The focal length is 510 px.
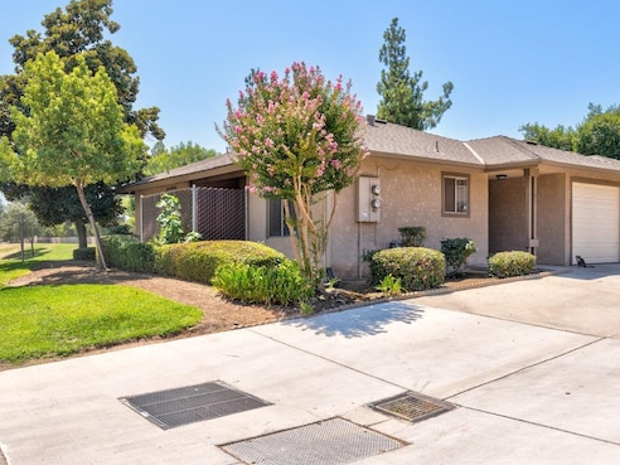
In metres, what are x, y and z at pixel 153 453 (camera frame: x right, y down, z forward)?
(-1.18, 1.66, 3.83)

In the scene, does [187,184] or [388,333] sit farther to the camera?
[187,184]

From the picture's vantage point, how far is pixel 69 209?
19.7 m

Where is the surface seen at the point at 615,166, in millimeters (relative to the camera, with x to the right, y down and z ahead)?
(10022, -2148, 16787)

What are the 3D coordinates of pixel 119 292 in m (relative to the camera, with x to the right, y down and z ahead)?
(-3.78, 1.20, 10.06)

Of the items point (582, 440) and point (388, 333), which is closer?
point (582, 440)

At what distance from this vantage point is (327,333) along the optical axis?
7340mm

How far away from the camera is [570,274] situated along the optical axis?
42.1 ft

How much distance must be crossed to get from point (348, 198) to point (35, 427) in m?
8.72

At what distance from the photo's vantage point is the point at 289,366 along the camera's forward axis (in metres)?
6.01

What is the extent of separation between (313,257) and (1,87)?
685 inches

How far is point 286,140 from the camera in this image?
8699 mm

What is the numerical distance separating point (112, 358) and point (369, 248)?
7272 millimetres

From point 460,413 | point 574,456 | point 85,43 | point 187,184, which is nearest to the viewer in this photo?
point 574,456

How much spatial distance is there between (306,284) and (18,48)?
19671 millimetres

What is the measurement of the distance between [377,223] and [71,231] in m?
59.7

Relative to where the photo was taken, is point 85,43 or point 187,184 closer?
point 187,184

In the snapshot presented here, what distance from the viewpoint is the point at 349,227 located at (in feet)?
39.8

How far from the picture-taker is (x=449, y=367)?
5729 millimetres

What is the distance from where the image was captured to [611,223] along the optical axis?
16952mm

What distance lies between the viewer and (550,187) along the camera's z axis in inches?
608

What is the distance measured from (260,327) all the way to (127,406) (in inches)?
123

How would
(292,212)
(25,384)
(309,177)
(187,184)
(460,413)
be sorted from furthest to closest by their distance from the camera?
1. (187,184)
2. (292,212)
3. (309,177)
4. (25,384)
5. (460,413)
